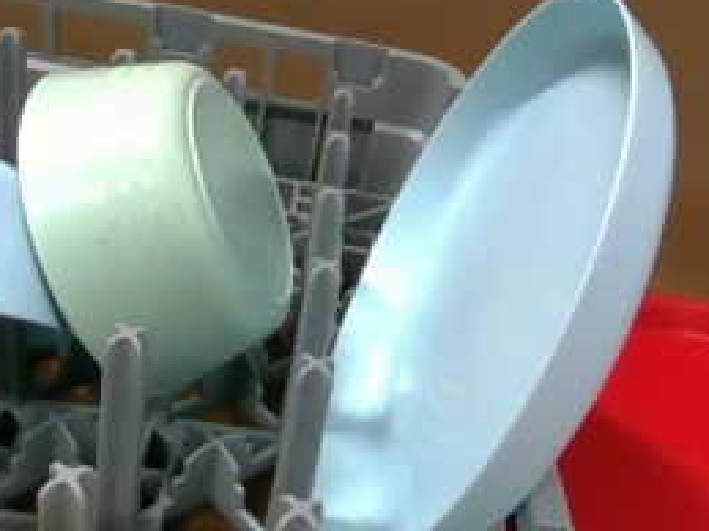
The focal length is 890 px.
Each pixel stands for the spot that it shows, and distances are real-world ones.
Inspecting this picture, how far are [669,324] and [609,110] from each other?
0.745ft

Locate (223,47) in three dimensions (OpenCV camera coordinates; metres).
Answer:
(-0.069, -0.116, 0.473)

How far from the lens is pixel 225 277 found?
271 millimetres

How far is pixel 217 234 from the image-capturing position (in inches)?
10.42

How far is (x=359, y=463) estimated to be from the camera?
30.7cm

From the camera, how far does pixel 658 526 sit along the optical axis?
339 millimetres

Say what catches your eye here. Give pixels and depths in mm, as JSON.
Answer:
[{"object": "plate", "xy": [499, 291], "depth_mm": 292}]

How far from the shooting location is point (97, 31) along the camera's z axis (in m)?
0.46

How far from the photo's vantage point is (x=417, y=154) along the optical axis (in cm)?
48.7

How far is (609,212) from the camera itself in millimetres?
187

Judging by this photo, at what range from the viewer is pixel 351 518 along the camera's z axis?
0.28 meters

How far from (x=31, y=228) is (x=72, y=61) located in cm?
24.0

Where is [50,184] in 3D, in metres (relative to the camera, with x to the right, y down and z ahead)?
(-0.086, -0.023, 0.256)

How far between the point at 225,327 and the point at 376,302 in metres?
0.09

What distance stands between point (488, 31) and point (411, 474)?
38.0 centimetres

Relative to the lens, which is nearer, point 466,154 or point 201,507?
point 201,507

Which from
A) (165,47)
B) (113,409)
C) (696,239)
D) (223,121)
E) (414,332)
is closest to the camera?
(113,409)

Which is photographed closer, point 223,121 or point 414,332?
point 223,121
